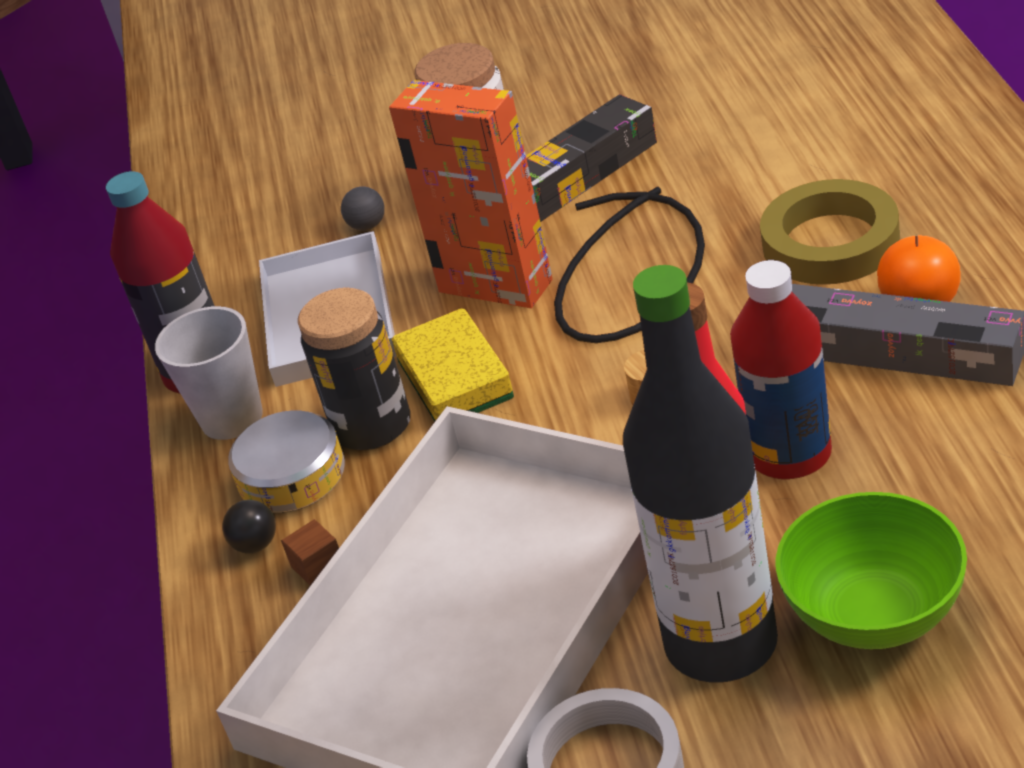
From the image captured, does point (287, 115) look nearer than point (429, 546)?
No

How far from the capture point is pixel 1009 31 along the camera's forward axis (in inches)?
122.52

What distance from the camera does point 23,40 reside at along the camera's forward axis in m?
3.805

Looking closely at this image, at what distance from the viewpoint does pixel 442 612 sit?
1.249 m

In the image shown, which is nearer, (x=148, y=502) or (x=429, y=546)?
(x=429, y=546)

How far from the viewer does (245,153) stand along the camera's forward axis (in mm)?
1772

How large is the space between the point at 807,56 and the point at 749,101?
0.289 ft

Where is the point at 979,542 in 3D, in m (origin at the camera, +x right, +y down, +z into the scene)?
(0.315, 0.107, 1.209)

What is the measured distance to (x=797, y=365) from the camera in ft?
4.009

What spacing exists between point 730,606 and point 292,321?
568 mm

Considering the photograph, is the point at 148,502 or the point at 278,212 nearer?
the point at 278,212

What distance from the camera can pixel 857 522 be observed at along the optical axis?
1.202 metres

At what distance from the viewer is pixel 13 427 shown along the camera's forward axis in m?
2.792

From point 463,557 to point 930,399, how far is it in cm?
36.4

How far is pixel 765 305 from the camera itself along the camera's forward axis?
1209 millimetres

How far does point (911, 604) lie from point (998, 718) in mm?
103

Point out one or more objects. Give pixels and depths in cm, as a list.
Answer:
- ball (249, 526): 130.9 cm
- bottle (696, 497): 105.3 cm

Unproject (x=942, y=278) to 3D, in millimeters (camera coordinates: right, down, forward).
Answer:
(326, -80, 1359)
